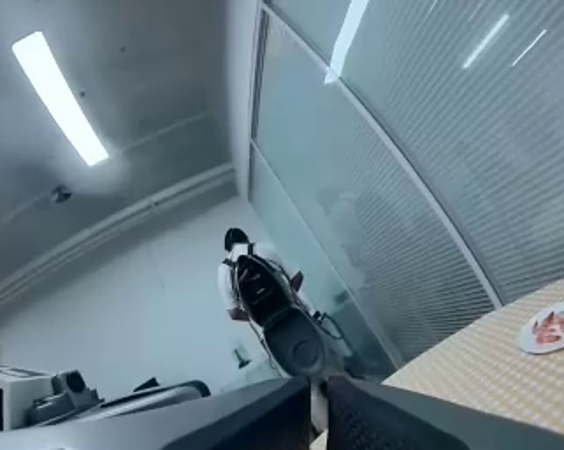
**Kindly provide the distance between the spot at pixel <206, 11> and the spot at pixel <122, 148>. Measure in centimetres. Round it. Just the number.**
139

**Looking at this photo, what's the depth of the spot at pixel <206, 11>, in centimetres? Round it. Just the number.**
181

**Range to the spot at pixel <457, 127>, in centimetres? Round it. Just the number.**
66

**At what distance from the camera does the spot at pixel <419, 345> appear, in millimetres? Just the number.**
1277

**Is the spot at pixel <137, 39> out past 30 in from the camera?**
yes

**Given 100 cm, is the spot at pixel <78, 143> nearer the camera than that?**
no

